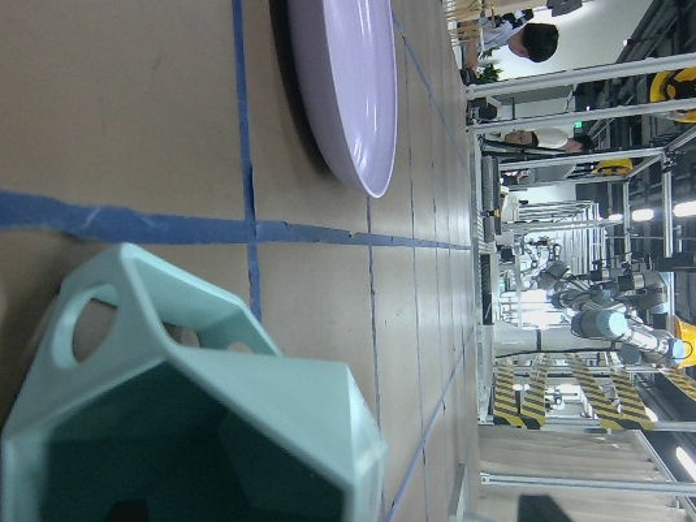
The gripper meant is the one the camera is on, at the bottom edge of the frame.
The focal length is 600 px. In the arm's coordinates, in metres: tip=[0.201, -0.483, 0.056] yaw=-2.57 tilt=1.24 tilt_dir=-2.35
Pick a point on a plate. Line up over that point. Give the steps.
Plate: pixel (338, 17)
Spot straight below the gripper: (156, 497)
Error right in the image: about 0.225 m
Error up in the image: about 0.270 m
Image right, in the arm's axes = (cos(yaw), sin(yaw)) = (cos(-2.57), sin(-2.57)) = (-0.841, -0.541)
Image up, in the arm's axes = (-sin(yaw), cos(yaw)) = (0.541, -0.841)
Move = error right * image right + error up * image up = 0.225 * (-0.841, -0.541) + 0.270 * (0.541, -0.841) = (-0.043, -0.349) m
Goal = tip + move = (0.201, -0.483) + (-0.043, -0.349) = (0.158, -0.832) m
Distance to move = sqrt((-0.043)^2 + (-0.349)^2) = 0.352 m
Lined up before the move (within 0.02 m)? 0.352 >= 0.02, so no
